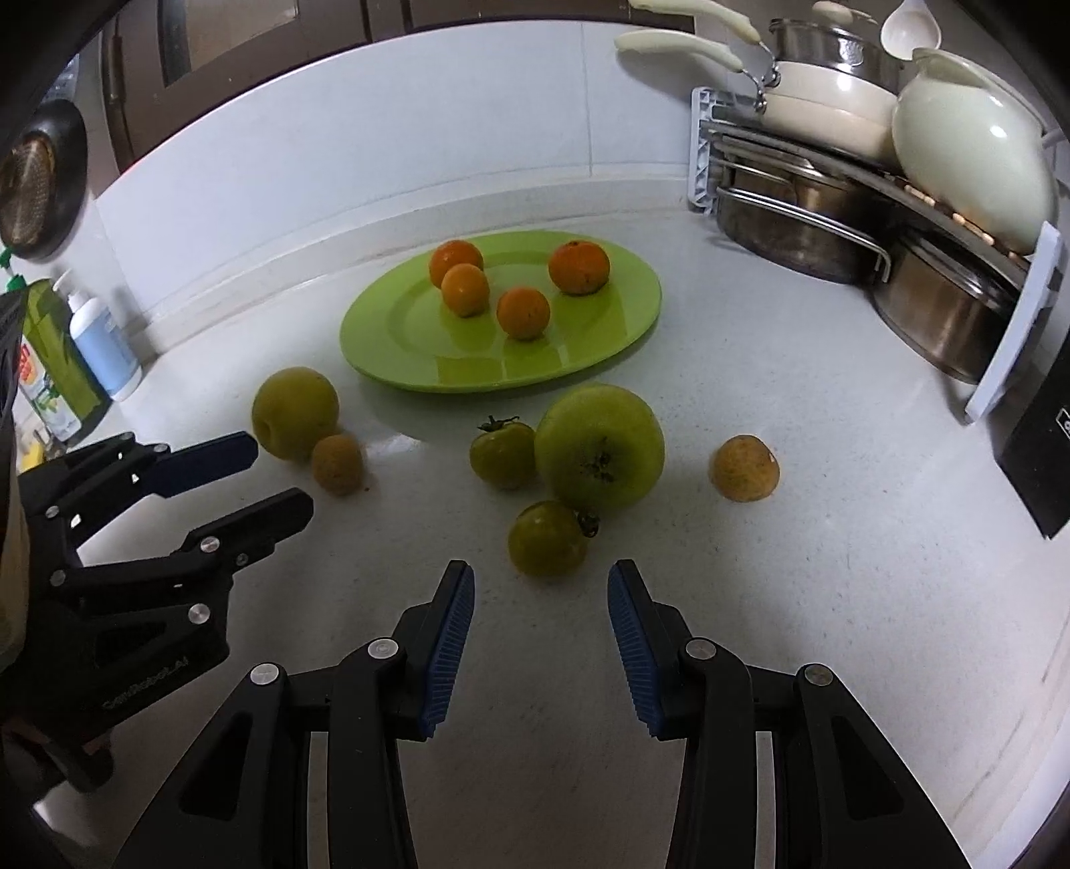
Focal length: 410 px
Teleop here, how wide is the small orange at pixel (521, 312) so I can set the jaws?
[a] 32 millimetres
[b] 15 millimetres
a
How far would I have to move to get from the speckled brown fruit at pixel (744, 472) to the lime-green plate at pixel (399, 336) in a straight line?
[a] 469 millimetres
[b] 2123 millimetres
[c] 998 millimetres
[d] 220 millimetres
d
Any idea how wide the dull green round fruit at pixel (600, 442) is?
[a] 79 millimetres
[b] 45 millimetres
[c] 26 millimetres
[d] 139 millimetres
b
Which one is more in the foreground, the lime-green plate or the speckled brown fruit at pixel (744, 472)?
[a] the speckled brown fruit
[b] the lime-green plate
a
